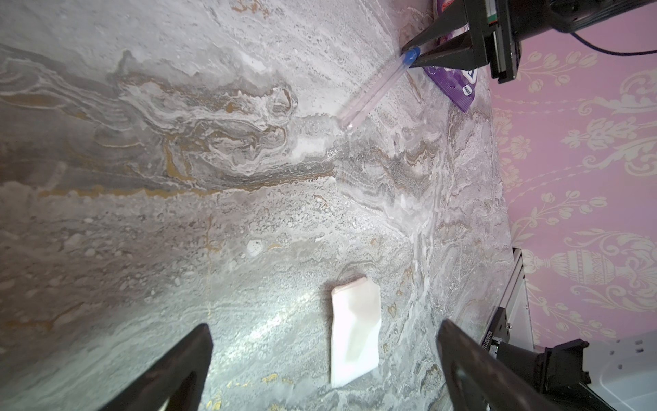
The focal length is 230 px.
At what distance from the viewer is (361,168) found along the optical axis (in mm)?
221

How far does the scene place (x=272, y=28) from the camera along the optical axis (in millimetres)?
167

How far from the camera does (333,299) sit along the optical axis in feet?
0.587

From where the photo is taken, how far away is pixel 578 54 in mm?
437

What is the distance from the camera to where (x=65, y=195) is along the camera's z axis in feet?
0.325

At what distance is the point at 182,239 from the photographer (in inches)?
4.95

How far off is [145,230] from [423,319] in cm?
29.2

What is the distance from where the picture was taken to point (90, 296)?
10.3cm

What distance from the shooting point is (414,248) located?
27.4cm

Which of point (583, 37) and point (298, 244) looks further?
point (583, 37)

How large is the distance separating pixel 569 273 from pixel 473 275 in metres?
0.373

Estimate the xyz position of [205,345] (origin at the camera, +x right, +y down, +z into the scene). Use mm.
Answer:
(-47, 53, 90)

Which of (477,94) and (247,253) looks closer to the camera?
(247,253)

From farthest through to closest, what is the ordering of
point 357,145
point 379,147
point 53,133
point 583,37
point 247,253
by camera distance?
1. point 583,37
2. point 379,147
3. point 357,145
4. point 247,253
5. point 53,133

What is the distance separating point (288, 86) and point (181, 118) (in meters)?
0.079

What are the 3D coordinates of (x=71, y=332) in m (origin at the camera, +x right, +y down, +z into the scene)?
(-0.109, 0.052, 0.098)

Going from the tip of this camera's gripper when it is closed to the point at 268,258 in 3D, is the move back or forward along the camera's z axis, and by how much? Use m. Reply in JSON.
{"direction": "forward", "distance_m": 0.062}

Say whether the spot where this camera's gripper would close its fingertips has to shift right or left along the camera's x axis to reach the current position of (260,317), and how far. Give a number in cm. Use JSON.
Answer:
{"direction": "left", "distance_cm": 4.3}

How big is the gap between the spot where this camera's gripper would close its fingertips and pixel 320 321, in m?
0.096

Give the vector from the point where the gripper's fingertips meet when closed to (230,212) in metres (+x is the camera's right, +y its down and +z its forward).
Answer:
(-0.059, -0.045, 0.047)

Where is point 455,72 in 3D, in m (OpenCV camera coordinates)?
(0.181, -0.169, 0.322)

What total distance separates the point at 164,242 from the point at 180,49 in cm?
10.0

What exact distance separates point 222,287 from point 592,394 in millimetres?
437

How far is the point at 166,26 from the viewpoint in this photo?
125 mm

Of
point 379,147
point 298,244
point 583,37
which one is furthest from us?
point 583,37

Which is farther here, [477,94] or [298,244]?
[477,94]

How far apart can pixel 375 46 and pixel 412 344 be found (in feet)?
1.016
